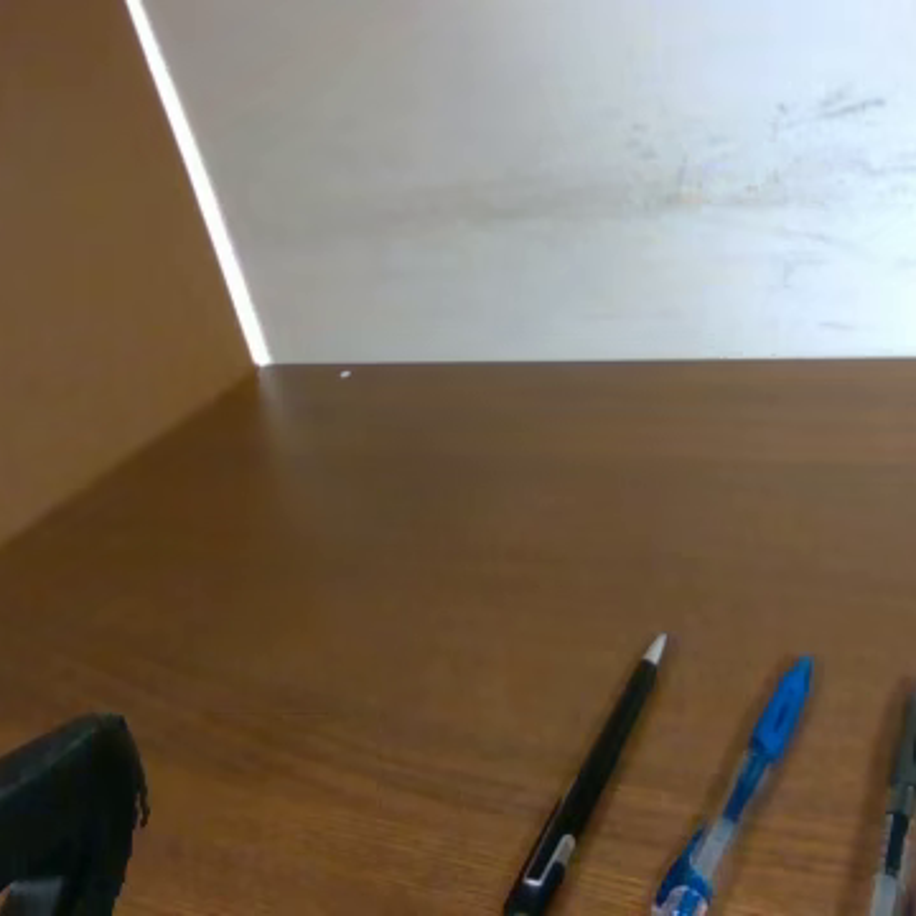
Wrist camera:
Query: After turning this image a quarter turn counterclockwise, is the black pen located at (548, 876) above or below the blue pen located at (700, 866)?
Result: below
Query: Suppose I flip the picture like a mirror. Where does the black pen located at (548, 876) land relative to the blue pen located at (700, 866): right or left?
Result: right
